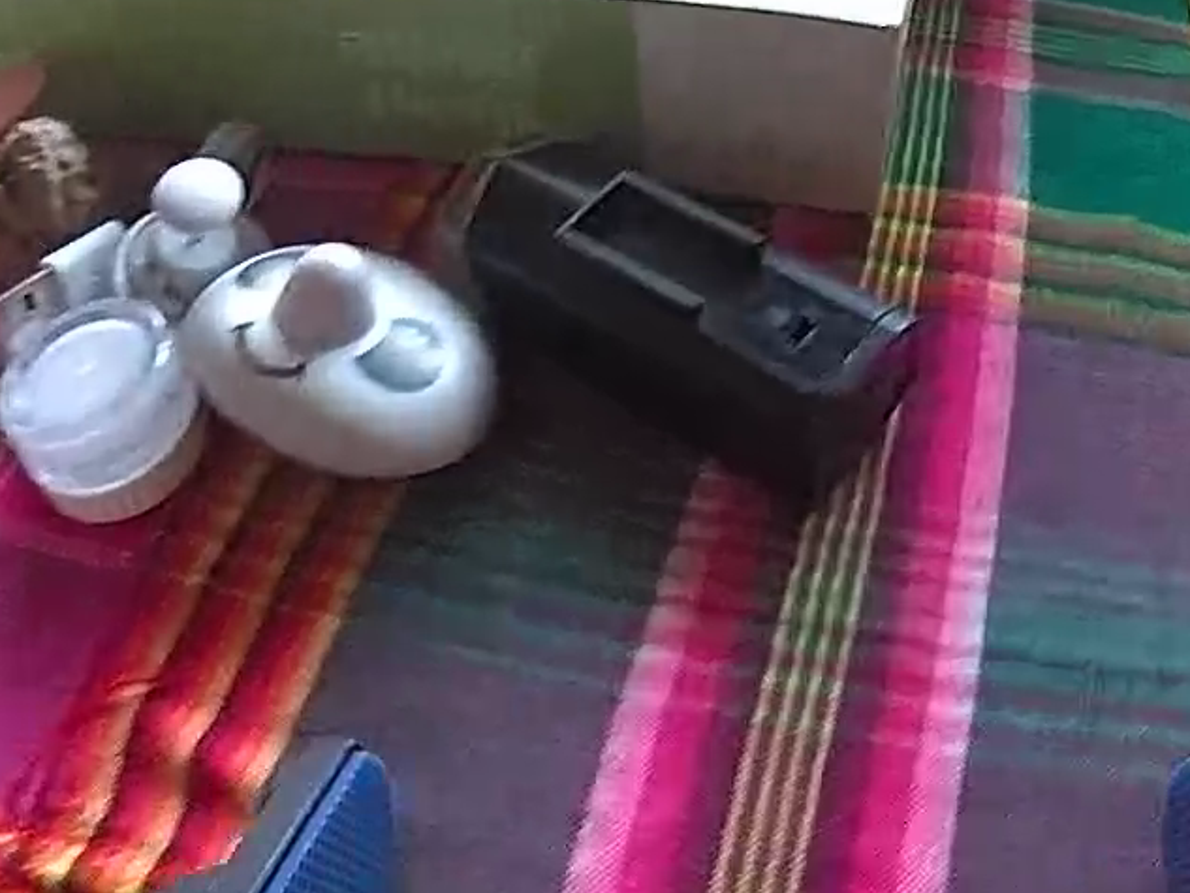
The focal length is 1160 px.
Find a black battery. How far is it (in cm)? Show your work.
Position in the image: (613, 271)
Opposite edges: (630, 402), (730, 217)
Apparent size = √((730 - 630)² + (402 - 217)²) = 210 px
Actual size ≈ 2.7 cm
Distance = focal length · actual size / apparent size = 1160 · 2.7 / 210 = 14.9 cm
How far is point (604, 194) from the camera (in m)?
0.148
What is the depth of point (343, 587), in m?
0.137
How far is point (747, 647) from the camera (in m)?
0.134
